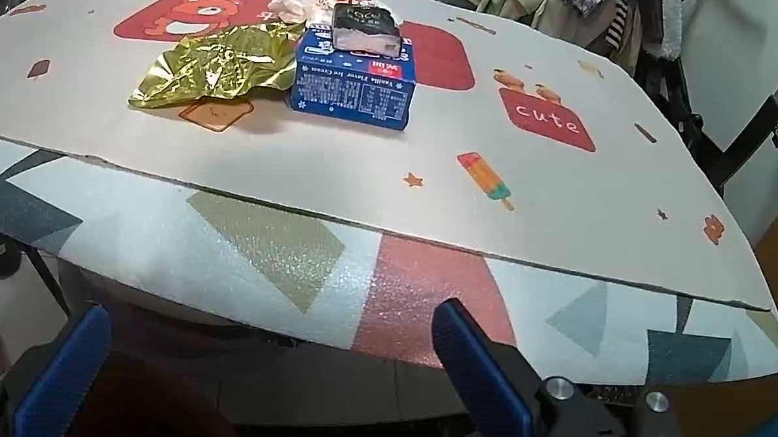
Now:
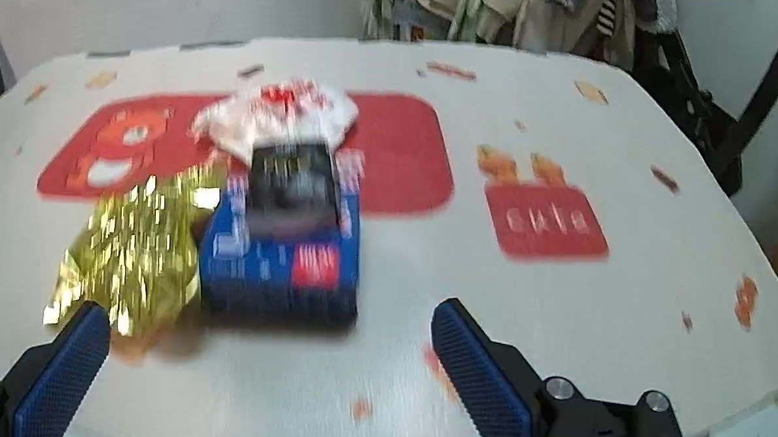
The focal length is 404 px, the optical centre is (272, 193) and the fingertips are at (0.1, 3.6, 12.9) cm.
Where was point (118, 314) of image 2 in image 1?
[213, 89]
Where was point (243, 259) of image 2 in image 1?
[329, 57]
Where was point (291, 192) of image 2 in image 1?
[369, 26]
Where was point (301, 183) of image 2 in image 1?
[376, 25]
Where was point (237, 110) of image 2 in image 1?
out of view
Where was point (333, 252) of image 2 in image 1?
[397, 66]
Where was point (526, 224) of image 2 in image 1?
[530, 115]
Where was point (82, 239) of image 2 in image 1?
[172, 53]
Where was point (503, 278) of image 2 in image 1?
[513, 135]
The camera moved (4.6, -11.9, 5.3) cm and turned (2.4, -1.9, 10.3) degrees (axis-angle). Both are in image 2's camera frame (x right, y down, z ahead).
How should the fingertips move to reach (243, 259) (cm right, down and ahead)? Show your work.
Same point in image 1: (329, 57)
Lens distortion: small
Without the rotation = (329, 57) rotated by (-2.4, 1.9, -10.3) degrees = (318, 66)
Disparity in y = 66 − 259 = -193 px
Pixels from centre = 66 − 193 = -127 px
Depth = (focal length × move down − pixels from centre × move ahead) ÷ disparity = (404 × (-11.9) − (-127) × 5.3) ÷ (-193) = (-4807.6 − (-673.1)) ÷ (-193) = -4134.5 ÷ (-193) = 21.4 cm
Right of the camera = (x − centre x) × depth ÷ focal length = (243 − 272) × 21.4 ÷ 404 = -1.5 cm
Down from the camera = (y − centre y) × depth ÷ focal length = (259 − 193) × 21.4 ÷ 404 = 3.5 cm
Offset = (right, down, depth) − fingertips = (-1.5, 3.5, 21.4) − (0.1, 3.6, 12.9) = (-1.6, -0.1, 8.5) cm
Is that point where the fingertips would close? no
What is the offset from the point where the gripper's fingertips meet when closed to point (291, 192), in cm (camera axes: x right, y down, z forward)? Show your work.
Same point in image 1: (369, 26)
Lens distortion: too large to triangulate
Estimated depth ≈ 21.5 cm
Right of the camera = (x − centre x) × depth ÷ focal length = (291 − 272) × 21.5 ÷ 404 = 1.0 cm
Down from the camera = (y − centre y) × depth ÷ focal length = (192 − 193) × 21.5 ÷ 404 = -0.1 cm
Offset = (right, down, depth) − fingertips = (1.0, -0.1, 21.5) − (0.1, 3.6, 12.9) = (0.9, -3.7, 8.6) cm
Is that point where the fingertips would close? no
